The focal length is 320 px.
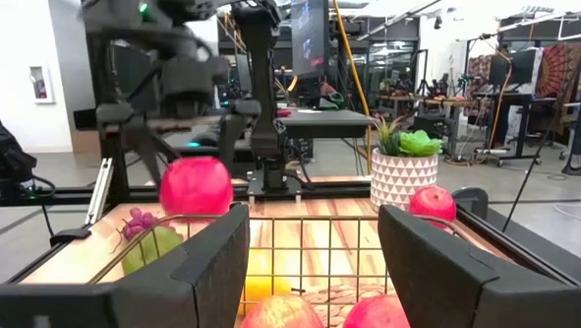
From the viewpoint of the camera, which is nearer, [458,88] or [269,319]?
[269,319]

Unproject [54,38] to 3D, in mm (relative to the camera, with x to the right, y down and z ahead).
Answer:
(-3035, -1607, 4055)

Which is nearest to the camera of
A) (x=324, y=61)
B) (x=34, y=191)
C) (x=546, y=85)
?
(x=34, y=191)

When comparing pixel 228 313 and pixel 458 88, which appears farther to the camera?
pixel 458 88

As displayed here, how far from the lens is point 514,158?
4.02 meters

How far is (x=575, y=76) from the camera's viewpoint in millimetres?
3674

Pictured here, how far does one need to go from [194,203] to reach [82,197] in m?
0.55

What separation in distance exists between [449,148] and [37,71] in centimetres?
553.9

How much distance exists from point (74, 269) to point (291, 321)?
16.01 inches

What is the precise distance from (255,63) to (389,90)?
5014 millimetres

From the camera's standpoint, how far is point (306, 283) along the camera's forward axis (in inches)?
16.89

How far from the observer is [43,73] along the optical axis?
162.00 inches

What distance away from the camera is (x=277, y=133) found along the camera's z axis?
69.5cm

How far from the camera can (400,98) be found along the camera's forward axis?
5.12m

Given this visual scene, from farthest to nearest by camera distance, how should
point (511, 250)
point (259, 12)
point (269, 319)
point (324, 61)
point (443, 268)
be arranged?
point (324, 61), point (259, 12), point (511, 250), point (269, 319), point (443, 268)

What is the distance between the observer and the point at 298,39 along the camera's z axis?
1.21 metres

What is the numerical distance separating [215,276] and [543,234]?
2828 mm

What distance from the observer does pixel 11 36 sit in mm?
3941

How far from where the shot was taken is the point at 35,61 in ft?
13.34

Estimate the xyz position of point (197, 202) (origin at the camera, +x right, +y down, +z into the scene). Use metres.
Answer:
(-0.097, 0.040, 0.331)

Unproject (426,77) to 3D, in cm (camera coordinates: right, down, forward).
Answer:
(215.5, -137.5, 504.2)

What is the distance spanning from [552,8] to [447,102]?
1980mm

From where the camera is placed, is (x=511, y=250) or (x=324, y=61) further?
(x=324, y=61)
